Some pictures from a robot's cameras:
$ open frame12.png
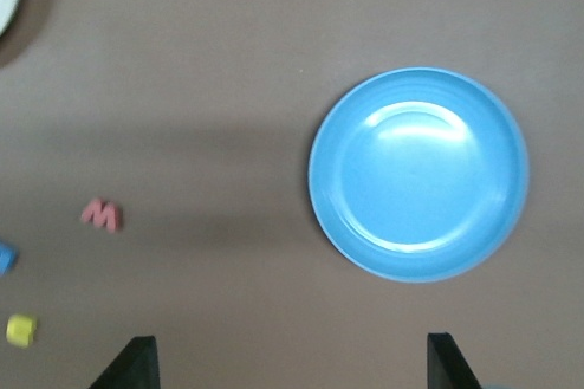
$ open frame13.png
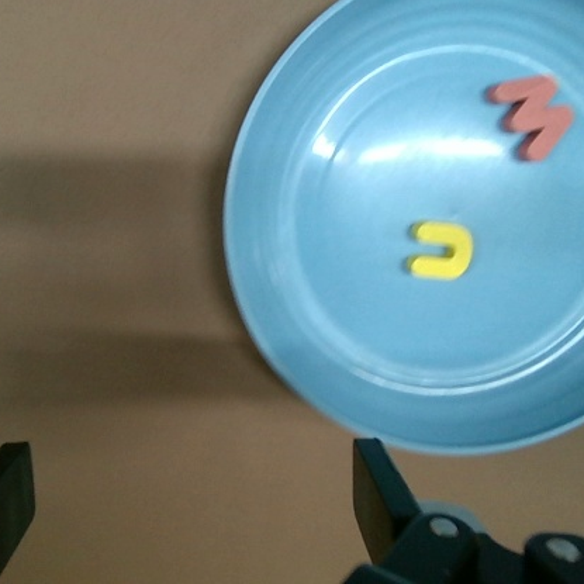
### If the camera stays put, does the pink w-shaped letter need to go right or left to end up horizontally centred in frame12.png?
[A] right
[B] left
[A]

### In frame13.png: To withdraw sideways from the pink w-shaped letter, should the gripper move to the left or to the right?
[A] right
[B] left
[B]

